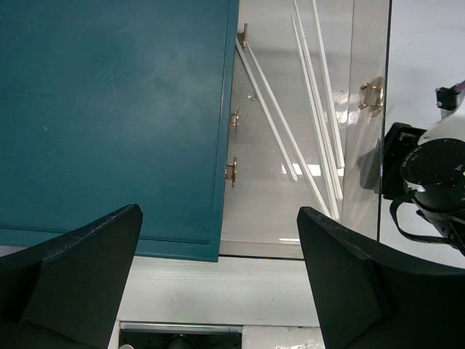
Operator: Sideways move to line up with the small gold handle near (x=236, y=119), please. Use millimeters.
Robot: right by 15 millimeters
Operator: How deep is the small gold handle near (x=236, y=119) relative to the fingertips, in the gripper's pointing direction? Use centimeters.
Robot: 28.9 centimeters
